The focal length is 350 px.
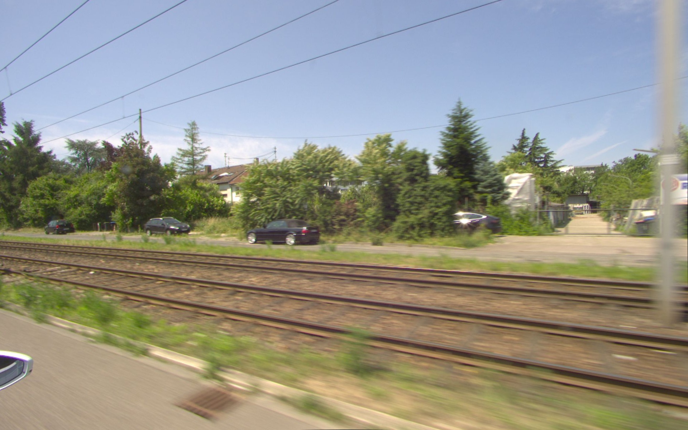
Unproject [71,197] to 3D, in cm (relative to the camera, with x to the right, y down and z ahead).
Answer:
(-3141, -265, 4052)

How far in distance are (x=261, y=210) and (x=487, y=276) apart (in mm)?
16904

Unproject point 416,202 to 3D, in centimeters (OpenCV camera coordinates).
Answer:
(367, -93, 1801)

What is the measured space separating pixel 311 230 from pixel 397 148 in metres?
6.99

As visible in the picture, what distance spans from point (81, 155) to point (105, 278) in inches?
3281

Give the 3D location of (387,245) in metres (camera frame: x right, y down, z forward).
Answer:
(2.12, 1.15, 17.42)

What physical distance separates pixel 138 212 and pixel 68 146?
189ft

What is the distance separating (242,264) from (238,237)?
14341mm

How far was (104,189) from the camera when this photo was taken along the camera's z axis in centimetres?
3927

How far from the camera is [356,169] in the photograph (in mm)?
19595

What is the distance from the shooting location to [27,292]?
6.24 metres

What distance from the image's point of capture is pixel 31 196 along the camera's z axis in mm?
45876

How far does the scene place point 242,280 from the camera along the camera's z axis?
8608 millimetres

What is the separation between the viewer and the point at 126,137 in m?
44.5

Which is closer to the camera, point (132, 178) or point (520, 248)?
point (520, 248)

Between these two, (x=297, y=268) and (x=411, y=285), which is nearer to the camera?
(x=411, y=285)

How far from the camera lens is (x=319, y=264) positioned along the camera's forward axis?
35.3 feet

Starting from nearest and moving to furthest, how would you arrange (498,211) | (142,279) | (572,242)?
1. (142,279)
2. (572,242)
3. (498,211)

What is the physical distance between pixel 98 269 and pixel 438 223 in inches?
550

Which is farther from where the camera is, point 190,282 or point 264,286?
point 190,282

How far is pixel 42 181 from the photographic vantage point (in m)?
42.8

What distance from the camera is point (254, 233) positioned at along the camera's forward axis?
65.5 feet

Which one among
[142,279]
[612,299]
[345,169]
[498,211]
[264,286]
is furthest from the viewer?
[498,211]
